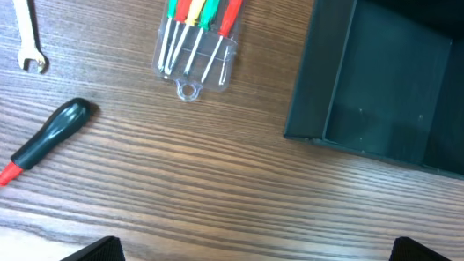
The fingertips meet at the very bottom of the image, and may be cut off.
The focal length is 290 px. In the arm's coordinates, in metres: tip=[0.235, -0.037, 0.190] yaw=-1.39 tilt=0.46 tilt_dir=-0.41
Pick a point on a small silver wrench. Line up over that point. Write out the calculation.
Small silver wrench: at (28, 54)
Where the gripper would land: (204, 166)
Gap right in the picture ≈ -0.149 m
Gap up in the picture ≈ 0.099 m
Picture right, in the arm's axes = (cos(yaw), sin(yaw)) = (cos(-1.39), sin(-1.39)) = (0.180, -0.984)
Picture up, in the arm's axes = (-sin(yaw), cos(yaw)) = (0.984, 0.180)
Move = gap right × picture right + gap up × picture up = -0.149 × (0.180, -0.984) + 0.099 × (0.984, 0.180) = (0.071, 0.164) m
Target = tip + move = (0.235, -0.037) + (0.071, 0.164) = (0.306, 0.127) m
Distance to move = √(0.071² + 0.164²) = 0.179 m
Lined up before the move (within 0.02 m)? 0.179 ≥ 0.02, so no
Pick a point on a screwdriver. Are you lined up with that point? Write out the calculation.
Screwdriver: at (69, 117)
Where the gripper would land: (204, 166)
Gap right in the picture ≈ -0.115 m
Gap up in the picture ≈ 0.046 m
Picture right, in the arm's axes = (cos(yaw), sin(yaw)) = (cos(-1.39), sin(-1.39)) = (0.180, -0.984)
Picture up, in the arm's axes = (-sin(yaw), cos(yaw)) = (0.984, 0.180)
Move = gap right × picture right + gap up × picture up = -0.115 × (0.180, -0.984) + 0.046 × (0.984, 0.180) = (0.025, 0.121) m
Target = tip + move = (0.235, -0.037) + (0.025, 0.121) = (0.260, 0.084) m
Distance to move = √(0.025² + 0.121²) = 0.124 m
Lined up (within 0.02 m)? 0.124 ≥ 0.02, so no
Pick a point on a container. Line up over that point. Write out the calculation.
Container: at (398, 91)
Where the gripper would land: (204, 166)
Gap right in the picture ≈ 0.234 m
Gap up in the picture ≈ 0.086 m
Picture right, in the arm's axes = (cos(yaw), sin(yaw)) = (cos(-1.39), sin(-1.39)) = (0.180, -0.984)
Picture up, in the arm's axes = (-sin(yaw), cos(yaw)) = (0.984, 0.180)
Move = gap right × picture right + gap up × picture up = 0.234 × (0.180, -0.984) + 0.086 × (0.984, 0.180) = (0.127, -0.215) m
Target = tip + move = (0.235, -0.037) + (0.127, -0.215) = (0.362, -0.252) m
Distance to move = √(0.127² + (-0.215)²) = 0.250 m
Lined up before the move (within 0.02 m)? 0.250 ≥ 0.02, so no
